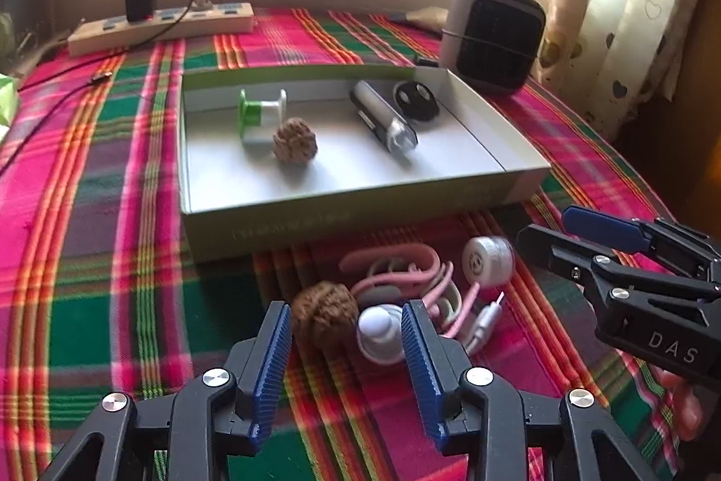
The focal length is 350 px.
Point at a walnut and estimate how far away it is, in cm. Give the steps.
Pixel: (293, 141)
Endpoints: (295, 117), (295, 163)
Size in pixels = 163 - 117 = 46 px
Physical size ≈ 2.8 cm
Distance from the camera = focal length * physical size / size in pixels = 350 * 2.8 / 46 = 21.3 cm
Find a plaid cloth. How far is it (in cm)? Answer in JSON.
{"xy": [66, 292], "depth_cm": 13.3}
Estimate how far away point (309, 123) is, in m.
0.25
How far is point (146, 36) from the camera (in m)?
0.34
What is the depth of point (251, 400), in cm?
7.1
